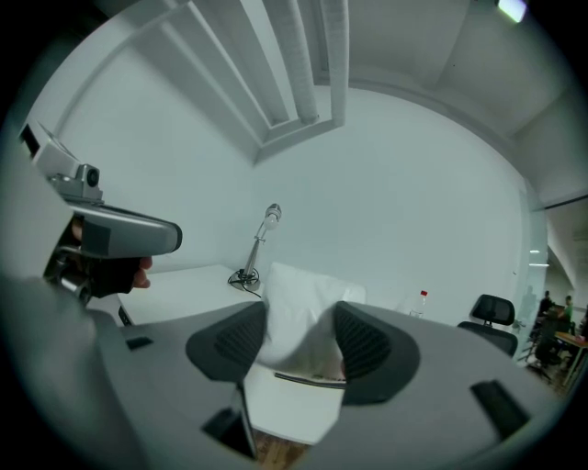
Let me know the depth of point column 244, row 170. roughly 823 mm
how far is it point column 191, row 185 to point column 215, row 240 roughly 335 mm
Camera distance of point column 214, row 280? roughly 578 mm
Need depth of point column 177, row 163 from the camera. roughly 439 mm
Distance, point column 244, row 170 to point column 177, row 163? roughly 433 mm
